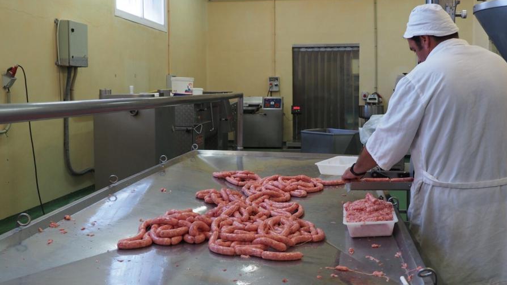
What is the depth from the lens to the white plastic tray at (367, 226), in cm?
151.7
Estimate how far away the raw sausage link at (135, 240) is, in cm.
142.2
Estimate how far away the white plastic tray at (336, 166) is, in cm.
248.0
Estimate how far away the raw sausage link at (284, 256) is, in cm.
134.3
